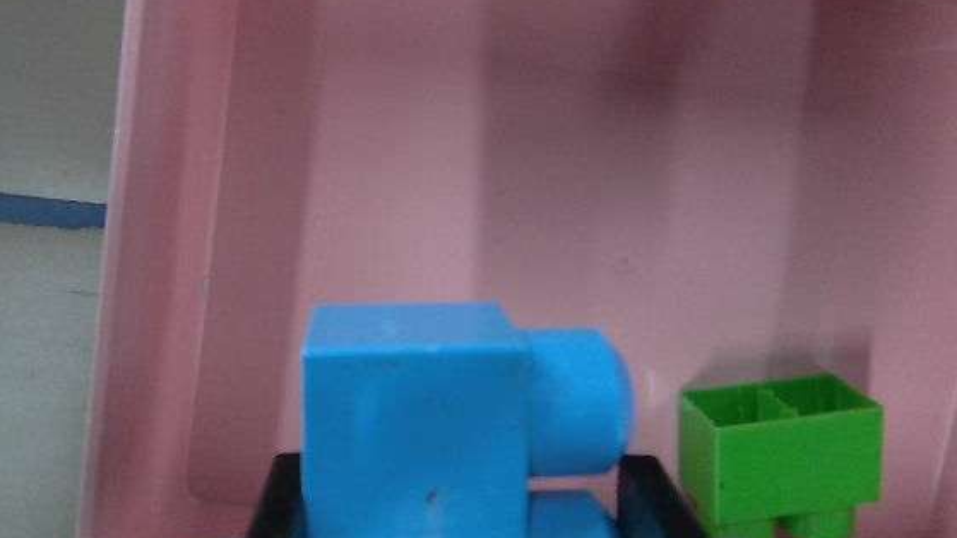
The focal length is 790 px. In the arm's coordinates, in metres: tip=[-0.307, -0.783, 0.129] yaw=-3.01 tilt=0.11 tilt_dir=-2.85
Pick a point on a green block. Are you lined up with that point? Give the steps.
Green block: pixel (772, 451)
Where the gripper would land: (475, 486)
Offset right in the picture ≈ 0.127 m
Offset up in the picture ≈ -0.046 m, after correcting for the viewing angle (in raw pixels, the point is above the landing spot)
Picture right, in the arm's axes = (cos(yaw), sin(yaw)) = (cos(-3.01), sin(-3.01)) = (-0.991, -0.131)
Picture up, in the arm's axes = (-sin(yaw), cos(yaw)) = (0.131, -0.991)
Move = offset right * picture right + offset up * picture up = 0.127 * (-0.991, -0.131) + (-0.046) * (0.131, -0.991) = (-0.132, 0.029) m
Goal = tip + move = (-0.307, -0.783) + (-0.132, 0.029) = (-0.439, -0.754) m
Length of the move = sqrt((-0.132)^2 + 0.029^2) = 0.135 m
Lined up (within 0.02 m)? 0.135 >= 0.02, so no
